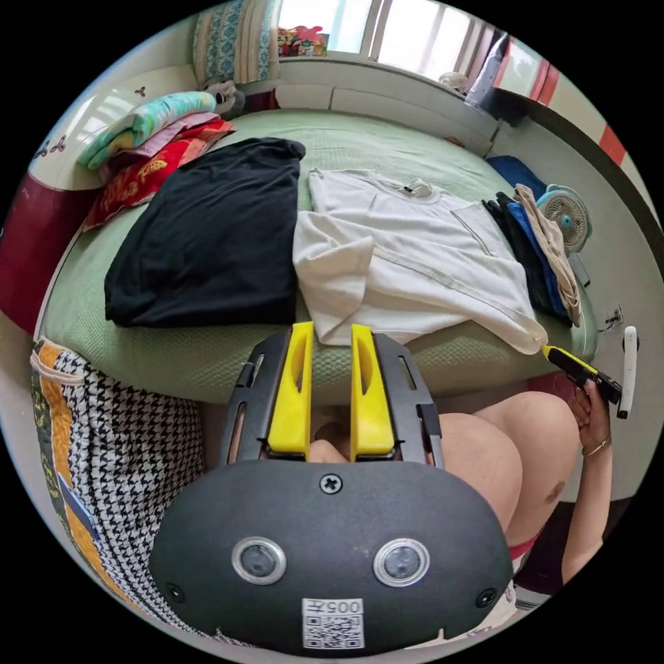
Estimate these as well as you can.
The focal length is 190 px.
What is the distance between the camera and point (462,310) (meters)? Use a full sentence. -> The depth of point (462,310) is 0.272 meters.
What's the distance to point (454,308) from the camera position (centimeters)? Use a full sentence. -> The range from the camera to point (454,308) is 27.3 centimeters.
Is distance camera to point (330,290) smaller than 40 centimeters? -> Yes
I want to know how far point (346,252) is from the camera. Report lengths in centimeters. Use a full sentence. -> Looking through the camera, point (346,252) is about 23.0 centimeters away.
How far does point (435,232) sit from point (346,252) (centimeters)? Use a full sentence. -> distance from point (346,252) to point (435,232) is roughly 24.1 centimeters
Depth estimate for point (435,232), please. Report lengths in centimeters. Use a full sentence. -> The range from the camera to point (435,232) is 33.2 centimeters.
